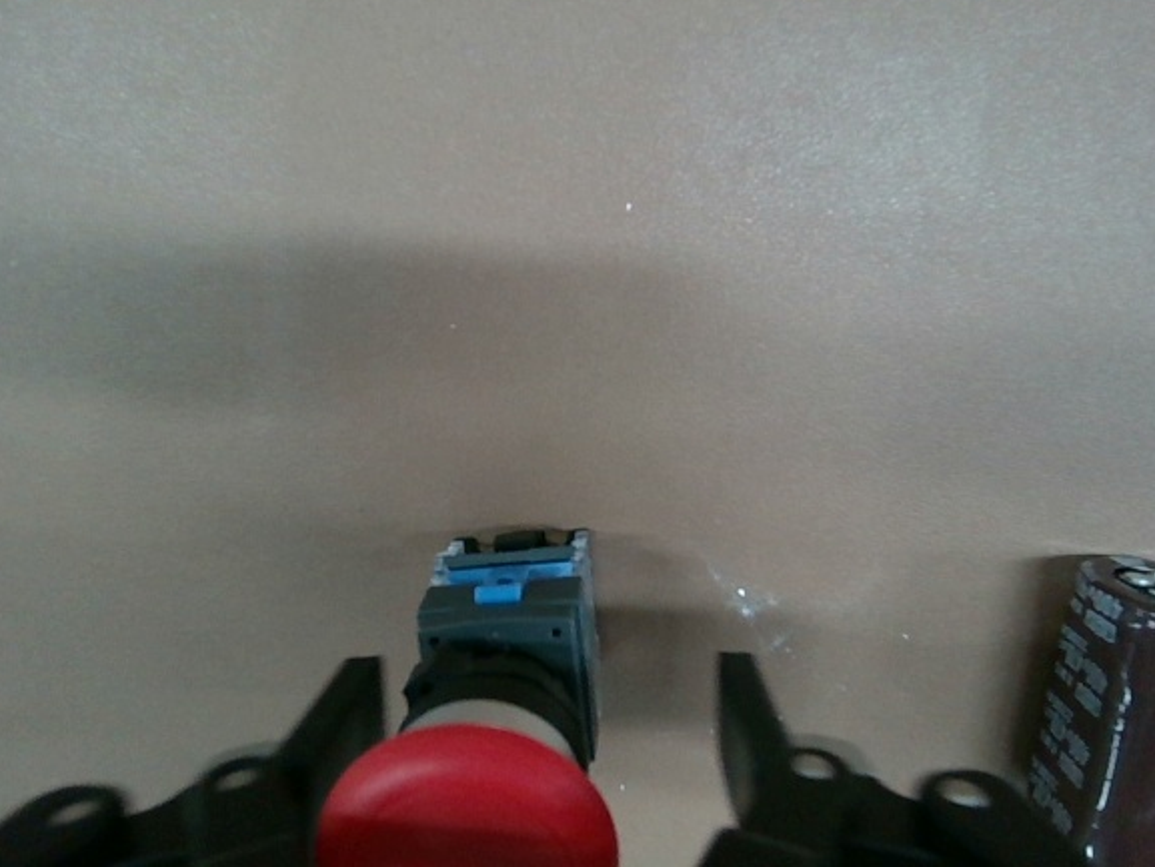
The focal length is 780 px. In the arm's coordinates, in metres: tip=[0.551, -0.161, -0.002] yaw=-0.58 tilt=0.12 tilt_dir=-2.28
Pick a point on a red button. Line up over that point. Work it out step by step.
Red button: pixel (467, 803)
Spot straight below the gripper: (554, 669)
Offset right in the picture ≈ -0.004 m
Offset up in the picture ≈ 0.026 m, ignoring height (the point only appears below the landing spot because of the viewpoint)
Picture right, in the arm's axes = (cos(yaw), sin(yaw)) = (cos(-0.58), sin(-0.58)) = (0.836, -0.548)
Picture up, in the arm's axes = (-sin(yaw), cos(yaw)) = (0.548, 0.836)
Move = offset right × picture right + offset up × picture up = -0.004 × (0.836, -0.548) + 0.026 × (0.548, 0.836) = (0.011, 0.024) m
Target = tip + move = (0.551, -0.161) + (0.011, 0.024) = (0.562, -0.137) m
Length of the move = √(0.011² + 0.024²) = 0.026 m
Lined up to begin with (within 0.02 m)? 0.026 ≥ 0.02, so no
